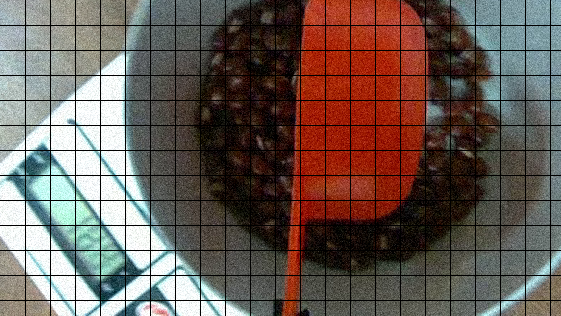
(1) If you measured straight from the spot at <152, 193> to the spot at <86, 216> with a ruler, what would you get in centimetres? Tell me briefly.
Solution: My estimate is 8.7 centimeters.
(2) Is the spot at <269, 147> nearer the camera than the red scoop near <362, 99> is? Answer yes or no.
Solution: no
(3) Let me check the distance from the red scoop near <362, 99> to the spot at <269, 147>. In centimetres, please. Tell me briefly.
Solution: I'd say 4.1 centimeters.
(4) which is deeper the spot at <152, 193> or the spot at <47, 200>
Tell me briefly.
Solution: I'd go with the spot at <47, 200>.
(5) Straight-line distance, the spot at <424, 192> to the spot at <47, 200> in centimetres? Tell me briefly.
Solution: I get 15.0 centimeters.
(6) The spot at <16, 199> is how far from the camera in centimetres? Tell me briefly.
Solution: It's 19.8 centimeters away.
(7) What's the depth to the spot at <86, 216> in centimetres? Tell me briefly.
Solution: That's 19.1 centimeters.
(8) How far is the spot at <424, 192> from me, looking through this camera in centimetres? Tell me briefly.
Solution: Looks like 14.4 centimeters.
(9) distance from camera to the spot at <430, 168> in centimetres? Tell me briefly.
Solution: I'd estimate 14.5 centimeters.
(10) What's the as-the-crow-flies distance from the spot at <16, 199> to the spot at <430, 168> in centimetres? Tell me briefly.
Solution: I get 16.7 centimeters.
